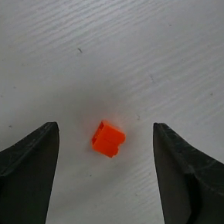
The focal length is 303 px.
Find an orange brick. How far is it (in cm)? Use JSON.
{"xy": [108, 138], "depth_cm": 17.2}
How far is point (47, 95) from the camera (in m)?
0.180
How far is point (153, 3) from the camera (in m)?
0.182
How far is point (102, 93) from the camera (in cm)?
18.4
